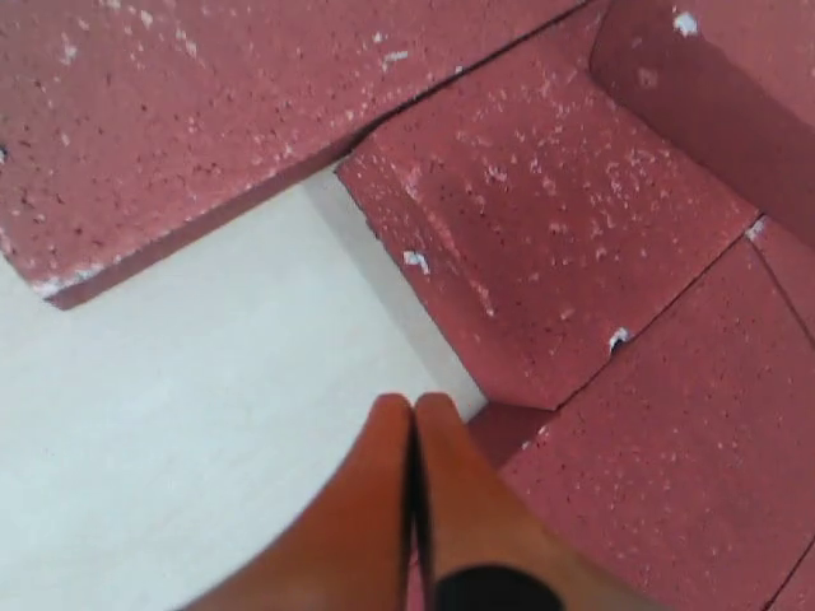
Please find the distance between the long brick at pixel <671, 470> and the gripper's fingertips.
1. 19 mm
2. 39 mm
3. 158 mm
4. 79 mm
3. 158 mm
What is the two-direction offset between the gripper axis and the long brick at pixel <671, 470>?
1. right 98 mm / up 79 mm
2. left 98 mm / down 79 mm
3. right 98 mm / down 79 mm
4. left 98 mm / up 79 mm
3. right 98 mm / down 79 mm
